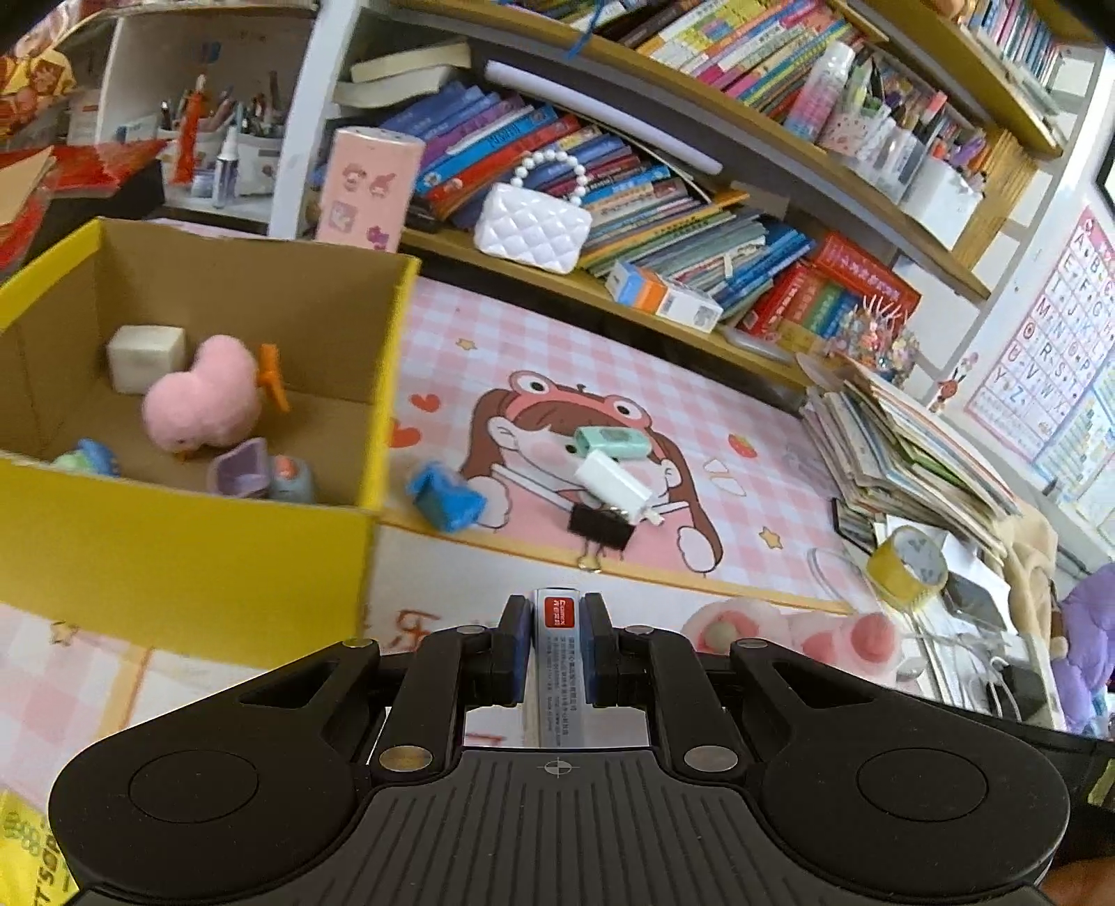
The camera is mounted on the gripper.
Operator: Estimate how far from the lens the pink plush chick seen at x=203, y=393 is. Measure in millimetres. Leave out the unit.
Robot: 246
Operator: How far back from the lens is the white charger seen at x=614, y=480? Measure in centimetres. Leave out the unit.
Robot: 34.5
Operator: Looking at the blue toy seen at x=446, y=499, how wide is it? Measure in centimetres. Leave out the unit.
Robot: 3.2
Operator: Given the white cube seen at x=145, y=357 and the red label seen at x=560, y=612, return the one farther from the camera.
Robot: white cube
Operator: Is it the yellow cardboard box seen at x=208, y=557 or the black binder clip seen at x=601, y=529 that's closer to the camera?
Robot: yellow cardboard box
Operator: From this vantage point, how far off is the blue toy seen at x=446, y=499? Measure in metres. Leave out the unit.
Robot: 0.296
